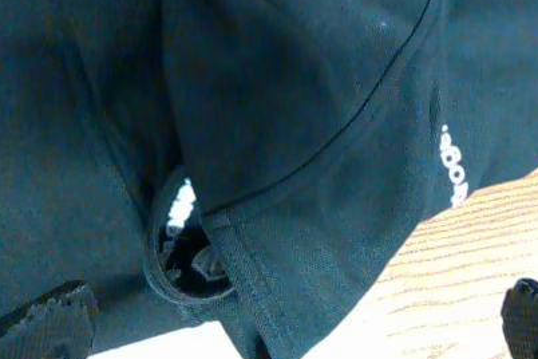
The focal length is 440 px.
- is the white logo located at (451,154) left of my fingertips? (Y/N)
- N.
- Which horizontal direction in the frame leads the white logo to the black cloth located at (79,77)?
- Left.
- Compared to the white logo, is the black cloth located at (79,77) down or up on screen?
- Up.
